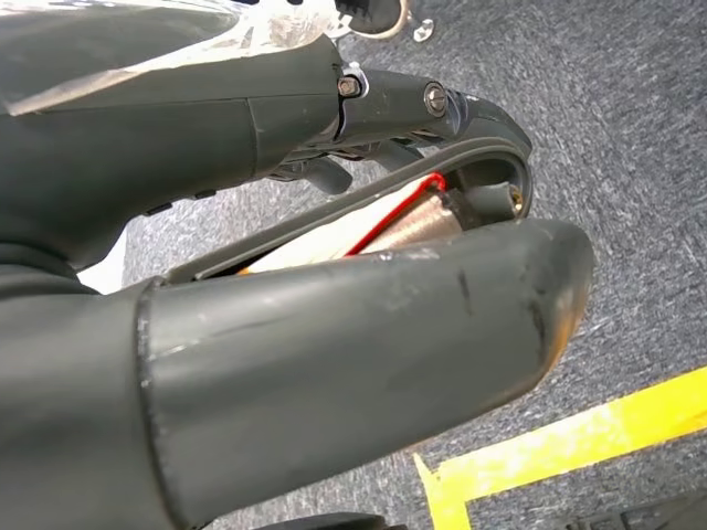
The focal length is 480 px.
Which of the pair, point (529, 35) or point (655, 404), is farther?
point (529, 35)

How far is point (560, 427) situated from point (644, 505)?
117 mm

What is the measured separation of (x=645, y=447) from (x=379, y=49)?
2.861 ft

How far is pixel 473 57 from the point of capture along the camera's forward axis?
82.4cm

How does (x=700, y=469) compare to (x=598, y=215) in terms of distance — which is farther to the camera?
(x=598, y=215)

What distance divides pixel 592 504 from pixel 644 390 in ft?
0.475

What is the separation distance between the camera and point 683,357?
499 millimetres

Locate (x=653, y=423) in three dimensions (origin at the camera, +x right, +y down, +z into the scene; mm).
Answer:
(336, 179, 503)

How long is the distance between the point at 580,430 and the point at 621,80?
47.8 cm

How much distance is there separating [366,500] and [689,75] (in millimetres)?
755

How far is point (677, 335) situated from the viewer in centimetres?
50.8

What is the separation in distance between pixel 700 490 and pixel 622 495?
3.11 inches

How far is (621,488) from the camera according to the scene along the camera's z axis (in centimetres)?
50.9

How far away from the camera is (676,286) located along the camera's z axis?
52.0cm

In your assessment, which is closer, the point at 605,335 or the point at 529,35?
the point at 605,335

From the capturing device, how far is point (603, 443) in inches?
20.95

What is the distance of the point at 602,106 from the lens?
64.0cm

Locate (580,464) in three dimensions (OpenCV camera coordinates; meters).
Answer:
(0.270, 0.238, 0.544)

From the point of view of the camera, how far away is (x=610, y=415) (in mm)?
534

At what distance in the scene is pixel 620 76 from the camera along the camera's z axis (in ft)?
2.076

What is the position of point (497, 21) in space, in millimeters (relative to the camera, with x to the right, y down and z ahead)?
(252, -427, 806)
